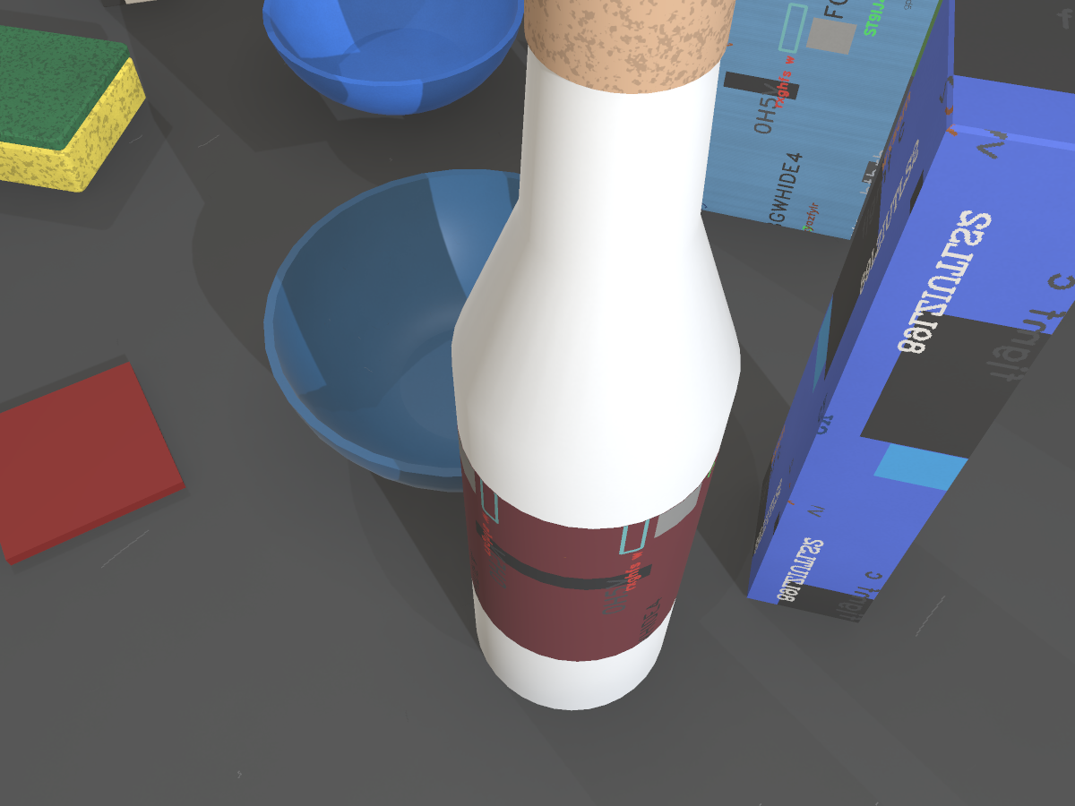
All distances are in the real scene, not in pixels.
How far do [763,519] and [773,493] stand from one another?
15mm

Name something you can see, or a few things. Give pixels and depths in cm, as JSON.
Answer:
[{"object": "tile", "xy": [79, 462], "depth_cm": 35.2}, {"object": "bottle", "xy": [597, 351], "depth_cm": 18.0}]

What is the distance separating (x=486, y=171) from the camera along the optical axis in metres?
0.38

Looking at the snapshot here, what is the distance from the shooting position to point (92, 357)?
383 mm

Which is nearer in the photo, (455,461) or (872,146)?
(455,461)

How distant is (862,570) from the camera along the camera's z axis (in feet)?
0.98

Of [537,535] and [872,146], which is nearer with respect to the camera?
[537,535]

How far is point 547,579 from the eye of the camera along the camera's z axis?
238 millimetres

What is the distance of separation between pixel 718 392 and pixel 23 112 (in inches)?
13.68

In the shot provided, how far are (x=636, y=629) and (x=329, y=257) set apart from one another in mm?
180

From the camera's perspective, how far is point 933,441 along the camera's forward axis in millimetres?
243

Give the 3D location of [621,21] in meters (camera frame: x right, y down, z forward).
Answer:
(0.011, -0.049, 0.133)

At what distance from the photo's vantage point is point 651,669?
316mm

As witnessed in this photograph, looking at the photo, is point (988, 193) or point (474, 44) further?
point (474, 44)

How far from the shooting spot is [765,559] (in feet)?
1.01

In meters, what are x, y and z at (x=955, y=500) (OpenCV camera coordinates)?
(0.144, 0.033, 0.352)

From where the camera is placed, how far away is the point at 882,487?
0.862ft

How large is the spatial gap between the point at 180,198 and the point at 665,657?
0.906 ft
